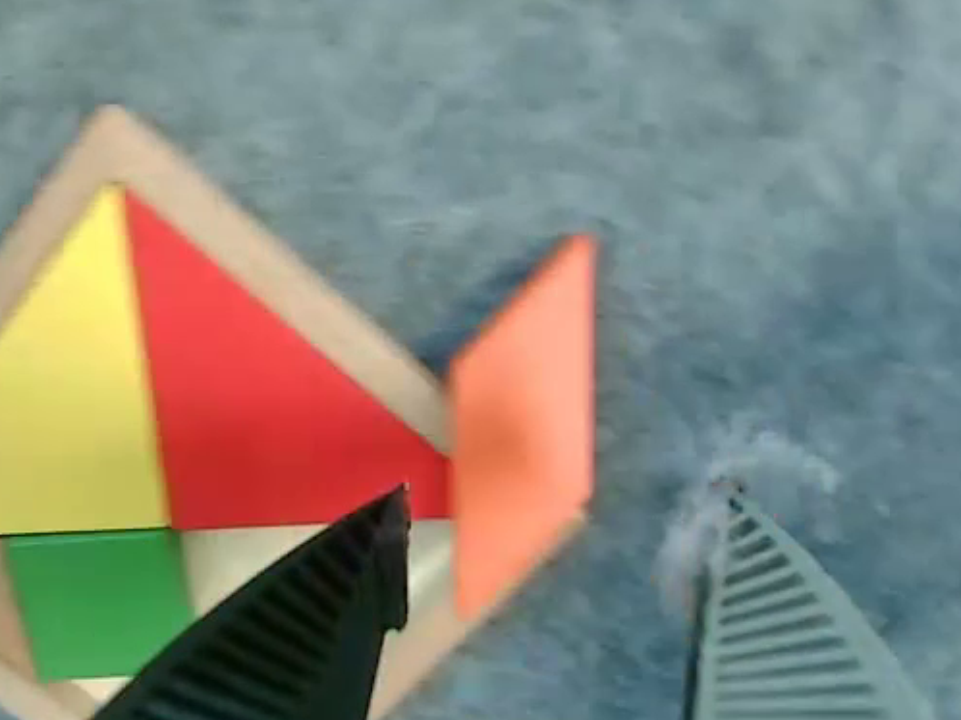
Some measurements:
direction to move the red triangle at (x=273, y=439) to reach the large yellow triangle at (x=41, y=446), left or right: left
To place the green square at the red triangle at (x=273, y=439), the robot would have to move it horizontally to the right in the image.
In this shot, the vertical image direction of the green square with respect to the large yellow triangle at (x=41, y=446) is down.
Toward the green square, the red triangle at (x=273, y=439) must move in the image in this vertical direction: down.
